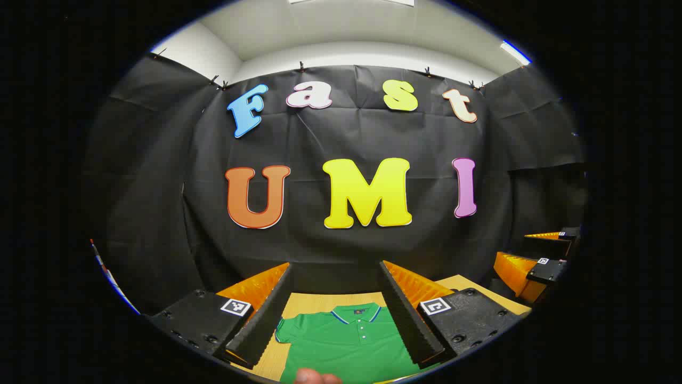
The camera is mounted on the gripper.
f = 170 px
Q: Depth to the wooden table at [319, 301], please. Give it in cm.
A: It's about 55.4 centimeters away.
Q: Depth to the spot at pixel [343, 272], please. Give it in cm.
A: It's about 62.5 centimeters away.
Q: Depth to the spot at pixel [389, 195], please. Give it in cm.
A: It's about 64.2 centimeters away.
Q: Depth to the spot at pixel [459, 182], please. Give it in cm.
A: It's about 59.9 centimeters away.
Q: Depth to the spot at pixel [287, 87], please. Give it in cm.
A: It's about 70.5 centimeters away.
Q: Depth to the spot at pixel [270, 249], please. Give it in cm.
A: It's about 63.6 centimeters away.
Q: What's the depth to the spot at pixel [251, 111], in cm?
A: 69.8 centimeters, roughly.
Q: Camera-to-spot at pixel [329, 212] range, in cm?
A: About 65.3 centimeters from the camera.
